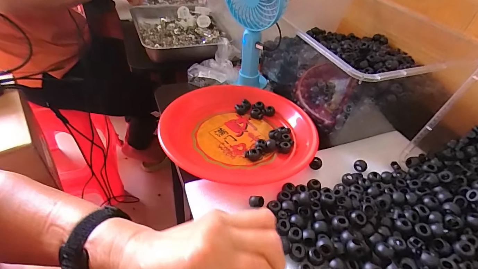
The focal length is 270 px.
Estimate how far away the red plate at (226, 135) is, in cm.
41.4
